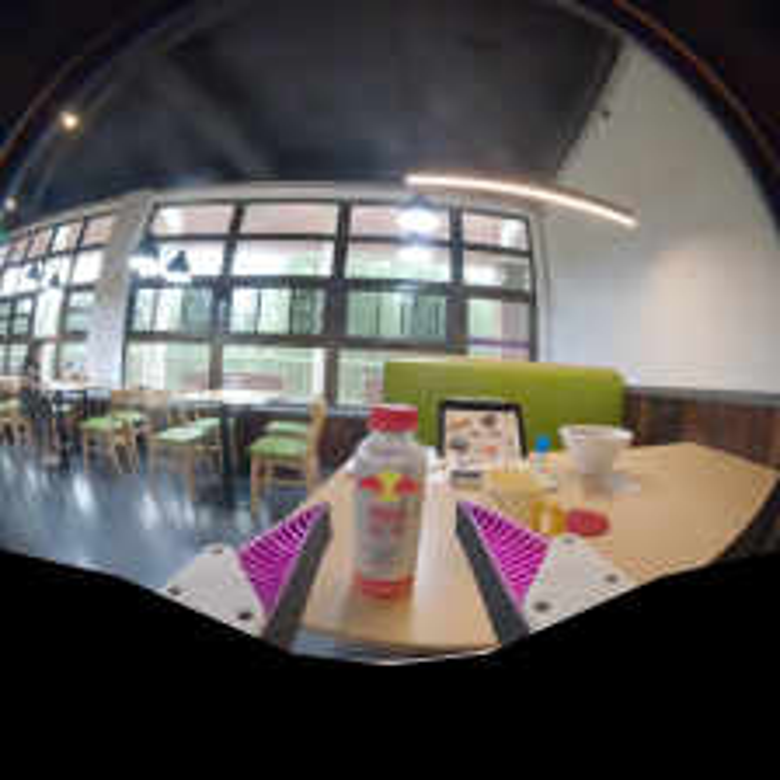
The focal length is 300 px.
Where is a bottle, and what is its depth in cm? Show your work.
Location: (388, 510)
Opposite edges: (353, 501), (423, 501)
Apparent size = 423 - 353 = 70 px
Real size ≈ 6.1 cm
Depth = focal length × real size / apparent size = 300 × 6.1 / 70 = 26.1 cm
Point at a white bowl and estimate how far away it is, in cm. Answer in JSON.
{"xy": [593, 450], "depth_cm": 57.7}
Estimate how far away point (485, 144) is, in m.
2.19
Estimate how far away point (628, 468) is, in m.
0.62
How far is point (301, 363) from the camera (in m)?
3.27
